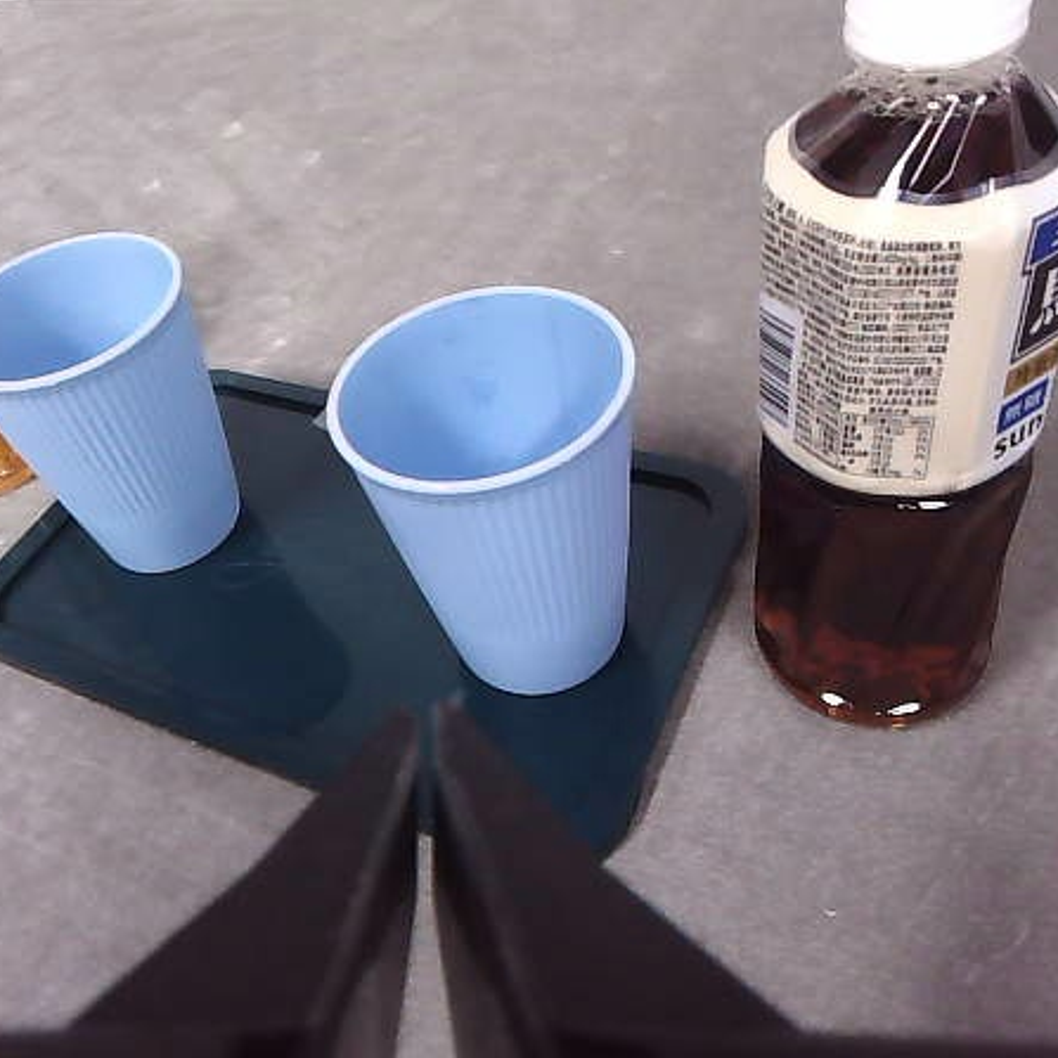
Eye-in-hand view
Question: How wide do my fingers need to spread to hold the blue cup located at (55, 325)? Use centimetres. Use a full sentence.
Answer: To grasp the blue cup located at (55, 325), the gripper must open about 7.4 cm.

Question: how long is the blue cup located at (55, 325) actually, not in the image
Use centimetres. Use a full sentence.
Answer: The span of the blue cup located at (55, 325) along its longest direction is 11.9 cm.

Question: Which of the blue cup located at (55, 325) and the dark bottle is the camera farther from? Use a full sentence.
Answer: When the blue cup located at (55, 325) and the dark bottle are compared by camera distance, the farther is the blue cup.

Question: What's the spatial distance between the blue cup located at (55, 325) and the tray located at (271, 654)? Use centimetres. Use a full sentence.
Answer: Measured in 3D, the distance from the blue cup located at (55, 325) to the tray located at (271, 654) is 14.1 cm.

